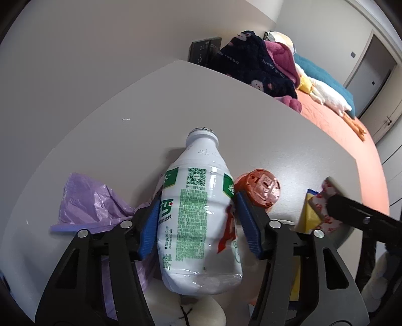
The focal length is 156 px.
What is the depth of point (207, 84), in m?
0.255
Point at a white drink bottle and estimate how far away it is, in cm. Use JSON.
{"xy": [199, 221], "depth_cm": 9.1}
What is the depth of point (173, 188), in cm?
10.3
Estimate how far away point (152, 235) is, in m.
0.082
